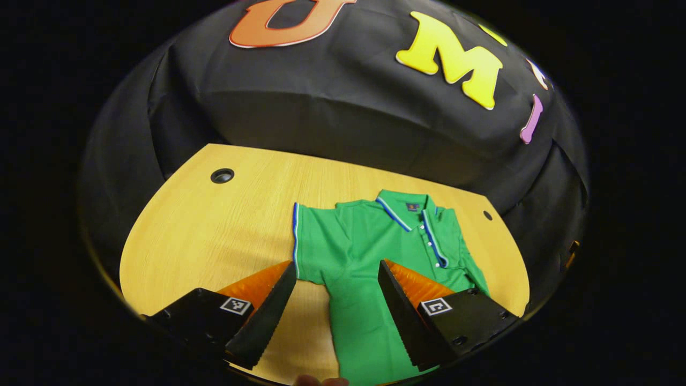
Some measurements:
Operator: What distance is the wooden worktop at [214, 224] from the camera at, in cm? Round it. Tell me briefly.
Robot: Depth: 20 cm.
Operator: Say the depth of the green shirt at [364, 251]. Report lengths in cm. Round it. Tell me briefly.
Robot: Roughly 24 cm from the viewpoint.
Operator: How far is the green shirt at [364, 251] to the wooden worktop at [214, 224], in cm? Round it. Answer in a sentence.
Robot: It's about 23 cm.
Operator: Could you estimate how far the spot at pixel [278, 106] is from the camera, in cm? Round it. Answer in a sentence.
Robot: It's 31 cm away.
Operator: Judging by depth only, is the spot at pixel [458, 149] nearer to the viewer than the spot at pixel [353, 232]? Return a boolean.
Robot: false
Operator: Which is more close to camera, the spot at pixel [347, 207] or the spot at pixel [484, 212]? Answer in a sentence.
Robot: The spot at pixel [347, 207] is closest.
